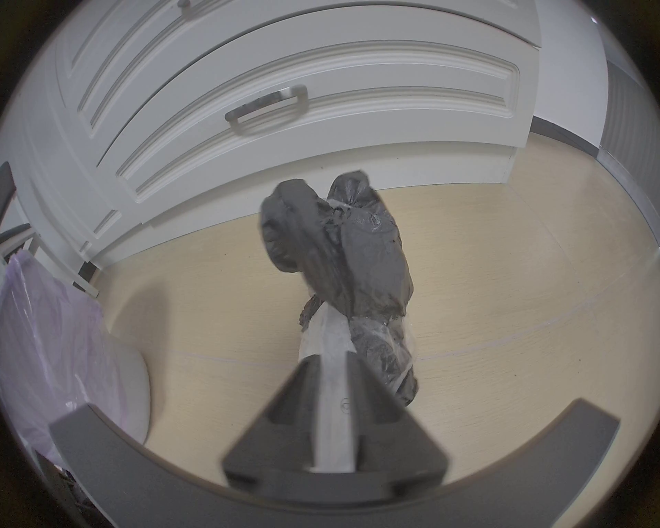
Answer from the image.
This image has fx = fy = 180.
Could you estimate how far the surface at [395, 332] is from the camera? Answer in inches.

Its depth is about 4 in.

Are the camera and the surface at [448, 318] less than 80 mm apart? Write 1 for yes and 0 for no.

0

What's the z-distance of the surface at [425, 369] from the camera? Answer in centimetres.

Approximately 12 cm.

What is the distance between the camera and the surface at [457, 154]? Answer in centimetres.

About 21 cm from the camera.

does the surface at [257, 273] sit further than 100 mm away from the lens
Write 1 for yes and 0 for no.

1

